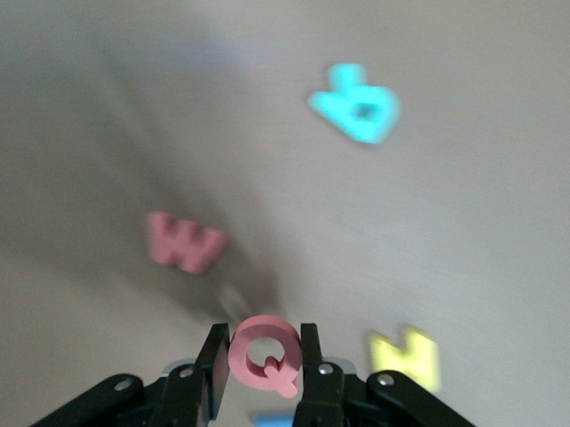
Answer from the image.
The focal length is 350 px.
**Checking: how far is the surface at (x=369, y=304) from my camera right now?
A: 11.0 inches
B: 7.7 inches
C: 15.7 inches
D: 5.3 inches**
B

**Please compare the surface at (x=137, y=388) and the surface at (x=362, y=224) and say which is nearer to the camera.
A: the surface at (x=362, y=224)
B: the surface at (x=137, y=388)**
B

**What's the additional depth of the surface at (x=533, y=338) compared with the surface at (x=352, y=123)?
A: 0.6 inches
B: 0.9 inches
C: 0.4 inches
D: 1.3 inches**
D

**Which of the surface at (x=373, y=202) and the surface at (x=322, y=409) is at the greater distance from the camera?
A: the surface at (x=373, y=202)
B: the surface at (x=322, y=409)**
A

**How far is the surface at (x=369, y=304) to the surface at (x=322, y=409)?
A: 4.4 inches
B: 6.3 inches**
A

